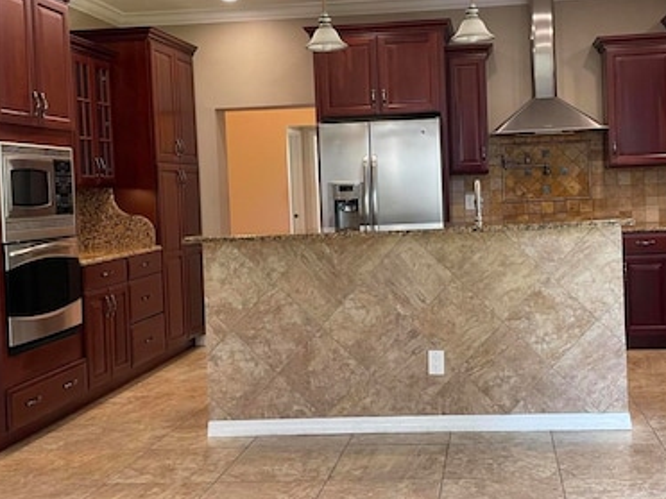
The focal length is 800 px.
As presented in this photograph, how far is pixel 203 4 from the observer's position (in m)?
6.63

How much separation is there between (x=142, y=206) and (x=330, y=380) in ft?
8.31

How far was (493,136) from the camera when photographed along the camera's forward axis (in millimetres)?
6505

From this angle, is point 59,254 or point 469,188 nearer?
point 59,254

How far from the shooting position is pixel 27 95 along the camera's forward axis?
4373 millimetres

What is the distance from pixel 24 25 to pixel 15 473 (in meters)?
2.29

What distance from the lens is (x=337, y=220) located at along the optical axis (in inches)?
245

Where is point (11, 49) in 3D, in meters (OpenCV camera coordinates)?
(-1.67, -1.05, 4.24)

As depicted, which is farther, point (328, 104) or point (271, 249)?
point (328, 104)

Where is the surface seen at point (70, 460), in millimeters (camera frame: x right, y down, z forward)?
(-1283, 1033, 4128)

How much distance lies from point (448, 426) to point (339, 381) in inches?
24.3

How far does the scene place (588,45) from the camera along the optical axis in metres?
6.35

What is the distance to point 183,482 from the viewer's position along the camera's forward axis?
373 cm

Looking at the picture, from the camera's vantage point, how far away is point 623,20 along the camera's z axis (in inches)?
248

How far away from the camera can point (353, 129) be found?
6179 millimetres

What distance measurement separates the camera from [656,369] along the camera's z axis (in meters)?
5.29

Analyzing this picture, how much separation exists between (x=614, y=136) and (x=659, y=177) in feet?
1.85

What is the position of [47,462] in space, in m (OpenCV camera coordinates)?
(-1.39, 1.04, 4.12)

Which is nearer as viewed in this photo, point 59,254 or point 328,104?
point 59,254

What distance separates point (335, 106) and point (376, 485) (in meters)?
3.47

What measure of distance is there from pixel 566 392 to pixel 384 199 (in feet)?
8.05
